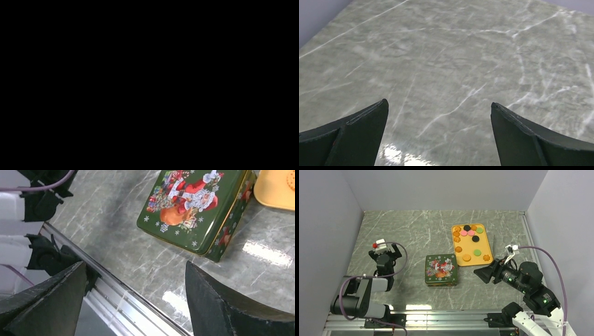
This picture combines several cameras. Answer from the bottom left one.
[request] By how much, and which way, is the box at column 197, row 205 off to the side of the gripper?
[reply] right 9.3 cm
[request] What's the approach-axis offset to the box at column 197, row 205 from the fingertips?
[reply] about 20.6 cm
